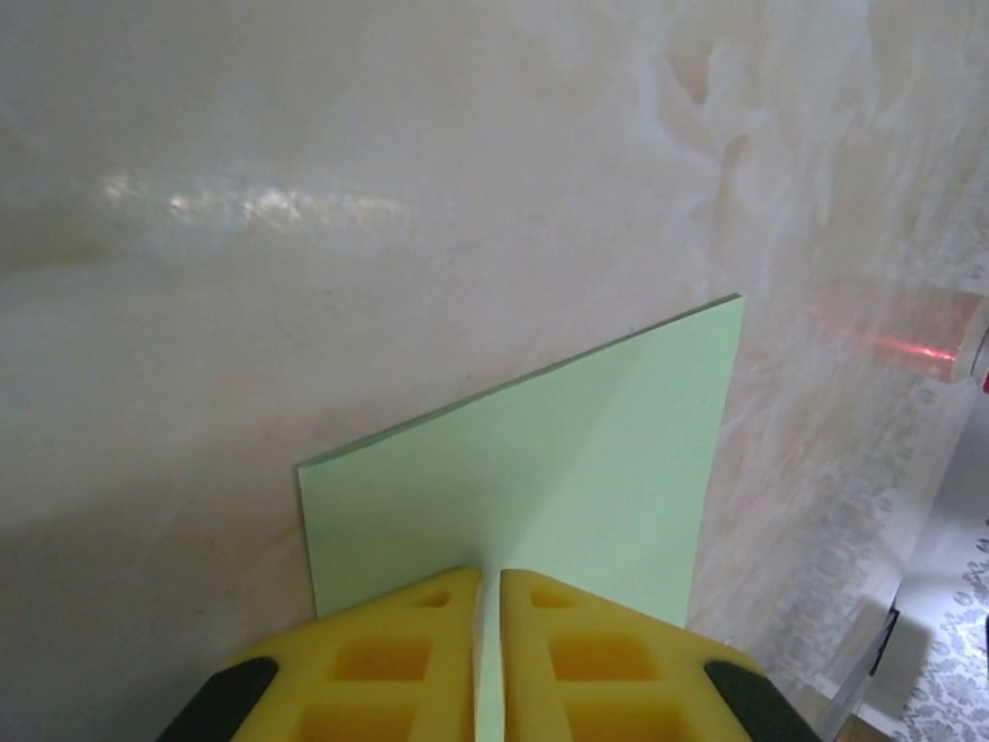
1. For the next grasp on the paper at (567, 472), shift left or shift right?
right
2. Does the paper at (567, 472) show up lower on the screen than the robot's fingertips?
no
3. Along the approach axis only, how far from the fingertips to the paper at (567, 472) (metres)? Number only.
0.016
